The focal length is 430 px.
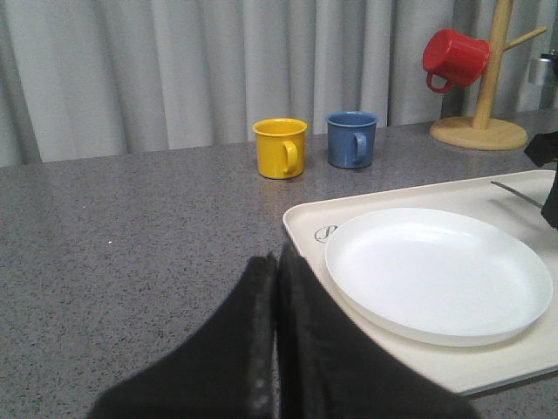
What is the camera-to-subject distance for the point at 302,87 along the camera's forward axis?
774 millimetres

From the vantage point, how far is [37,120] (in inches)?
26.48

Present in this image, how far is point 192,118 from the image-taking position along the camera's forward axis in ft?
2.405

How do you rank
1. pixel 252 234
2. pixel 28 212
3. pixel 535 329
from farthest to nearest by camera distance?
pixel 28 212 > pixel 252 234 > pixel 535 329

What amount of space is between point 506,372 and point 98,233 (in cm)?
41.5

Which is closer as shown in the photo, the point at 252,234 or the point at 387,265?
the point at 387,265

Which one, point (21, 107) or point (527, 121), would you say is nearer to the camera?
point (21, 107)

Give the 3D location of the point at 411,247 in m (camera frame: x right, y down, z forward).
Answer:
(0.133, 0.058, 0.433)

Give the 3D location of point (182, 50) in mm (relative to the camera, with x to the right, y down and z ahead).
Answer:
(-154, -222, 682)

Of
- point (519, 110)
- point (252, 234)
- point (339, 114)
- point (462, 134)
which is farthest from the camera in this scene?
point (519, 110)

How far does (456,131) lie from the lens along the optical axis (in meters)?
0.737

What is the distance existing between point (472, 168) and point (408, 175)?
97 millimetres

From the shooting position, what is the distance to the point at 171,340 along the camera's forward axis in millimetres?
332

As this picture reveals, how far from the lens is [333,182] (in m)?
0.595

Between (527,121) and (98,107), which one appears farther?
(527,121)

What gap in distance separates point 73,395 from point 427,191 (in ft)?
1.413

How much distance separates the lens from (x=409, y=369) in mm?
68

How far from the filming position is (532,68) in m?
0.419

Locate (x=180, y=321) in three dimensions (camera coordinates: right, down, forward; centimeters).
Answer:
(-8.1, 10.7, 35.0)

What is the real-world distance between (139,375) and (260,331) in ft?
0.077

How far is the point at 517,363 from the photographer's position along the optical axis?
0.983 ft

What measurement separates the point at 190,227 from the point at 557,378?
1.194 feet

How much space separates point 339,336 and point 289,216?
410 millimetres
